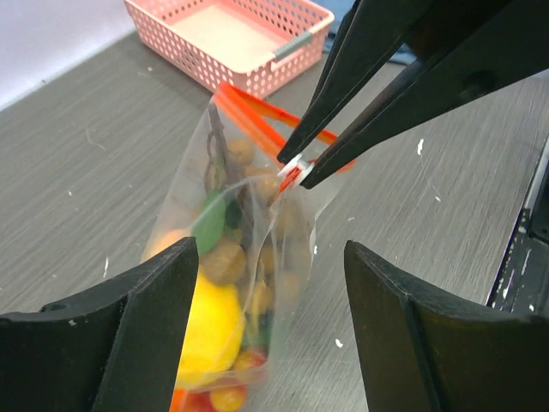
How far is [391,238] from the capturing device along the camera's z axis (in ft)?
1.352

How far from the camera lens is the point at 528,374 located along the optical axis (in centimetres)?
4.6

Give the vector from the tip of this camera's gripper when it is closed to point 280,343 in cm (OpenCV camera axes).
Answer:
(0.8, 12.1, 19.1)

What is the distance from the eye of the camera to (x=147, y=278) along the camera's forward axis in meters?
0.097

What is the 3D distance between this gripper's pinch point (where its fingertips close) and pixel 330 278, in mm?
250

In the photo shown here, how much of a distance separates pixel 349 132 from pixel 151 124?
0.439 m

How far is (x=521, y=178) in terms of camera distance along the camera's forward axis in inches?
18.43

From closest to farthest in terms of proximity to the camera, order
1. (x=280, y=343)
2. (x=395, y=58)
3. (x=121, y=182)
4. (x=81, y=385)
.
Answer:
(x=81, y=385) < (x=280, y=343) < (x=121, y=182) < (x=395, y=58)

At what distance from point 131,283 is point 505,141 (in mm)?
581

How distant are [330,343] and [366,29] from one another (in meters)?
0.311

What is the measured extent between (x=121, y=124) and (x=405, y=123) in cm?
48.1

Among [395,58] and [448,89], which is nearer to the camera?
[448,89]

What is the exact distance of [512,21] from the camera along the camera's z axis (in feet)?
0.275

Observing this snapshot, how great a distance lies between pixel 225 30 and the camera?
63.0 cm

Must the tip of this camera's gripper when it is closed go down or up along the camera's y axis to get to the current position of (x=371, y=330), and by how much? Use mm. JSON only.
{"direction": "down", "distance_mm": 22}

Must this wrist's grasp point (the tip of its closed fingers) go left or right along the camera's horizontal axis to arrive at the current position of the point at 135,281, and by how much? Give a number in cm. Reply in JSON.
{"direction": "left", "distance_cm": 3.7}

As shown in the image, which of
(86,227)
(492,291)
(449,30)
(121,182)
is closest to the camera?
(449,30)

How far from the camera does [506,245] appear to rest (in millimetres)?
412

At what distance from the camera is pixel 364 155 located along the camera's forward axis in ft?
1.578

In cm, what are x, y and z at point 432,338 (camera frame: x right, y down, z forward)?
(3.1, 2.6, 6.6)

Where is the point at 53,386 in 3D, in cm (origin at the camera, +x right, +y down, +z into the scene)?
(-3.8, 3.1, 5.7)

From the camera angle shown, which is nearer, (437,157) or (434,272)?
(434,272)

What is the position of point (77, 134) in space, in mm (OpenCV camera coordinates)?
(-288, -107, 487)

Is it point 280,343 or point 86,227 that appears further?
point 86,227

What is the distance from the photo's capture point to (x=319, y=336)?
34.8 centimetres

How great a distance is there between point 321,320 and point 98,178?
1.109ft

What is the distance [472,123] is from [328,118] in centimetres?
49.9
